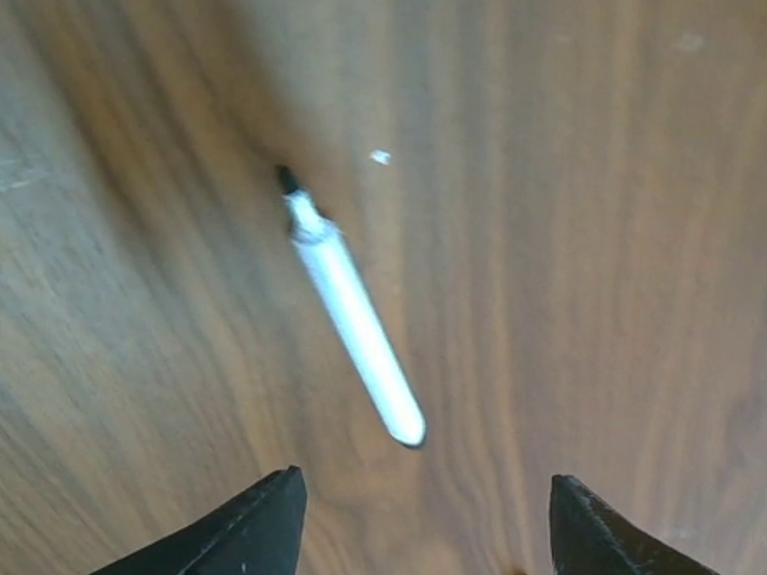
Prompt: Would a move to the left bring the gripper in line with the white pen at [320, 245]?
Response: yes

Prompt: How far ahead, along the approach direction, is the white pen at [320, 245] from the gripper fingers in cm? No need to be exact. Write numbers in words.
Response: seven centimetres

